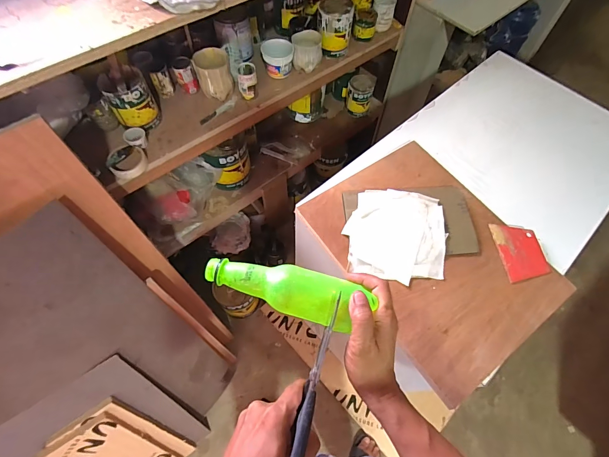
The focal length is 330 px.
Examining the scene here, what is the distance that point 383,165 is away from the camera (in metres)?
0.66

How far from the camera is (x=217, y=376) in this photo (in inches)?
46.05

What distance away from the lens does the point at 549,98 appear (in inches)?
30.39

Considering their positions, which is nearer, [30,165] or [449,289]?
[449,289]

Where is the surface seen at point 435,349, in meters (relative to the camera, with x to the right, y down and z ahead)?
(0.199, 0.184, 0.495)

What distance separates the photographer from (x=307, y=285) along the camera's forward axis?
36.7cm

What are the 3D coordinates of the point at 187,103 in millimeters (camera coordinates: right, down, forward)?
(-333, -359, 932)

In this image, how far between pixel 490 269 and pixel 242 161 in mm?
838

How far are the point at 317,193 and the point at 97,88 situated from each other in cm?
60.7

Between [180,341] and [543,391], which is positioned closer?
[180,341]

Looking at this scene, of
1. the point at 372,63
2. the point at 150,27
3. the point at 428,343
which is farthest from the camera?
the point at 372,63

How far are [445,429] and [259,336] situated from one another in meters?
0.80

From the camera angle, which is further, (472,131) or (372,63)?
(372,63)

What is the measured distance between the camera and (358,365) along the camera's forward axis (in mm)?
334

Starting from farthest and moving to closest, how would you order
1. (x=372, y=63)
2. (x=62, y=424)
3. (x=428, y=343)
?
(x=372, y=63) > (x=62, y=424) > (x=428, y=343)

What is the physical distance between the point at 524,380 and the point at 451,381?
115.0cm

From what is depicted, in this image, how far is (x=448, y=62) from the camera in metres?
1.47

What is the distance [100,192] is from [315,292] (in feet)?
1.92

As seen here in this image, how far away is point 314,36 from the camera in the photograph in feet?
3.15

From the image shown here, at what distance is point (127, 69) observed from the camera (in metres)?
0.81

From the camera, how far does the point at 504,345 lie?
505 mm

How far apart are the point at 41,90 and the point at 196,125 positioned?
0.33m

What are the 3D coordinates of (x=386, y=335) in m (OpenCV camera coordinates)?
(0.085, 0.110, 0.339)
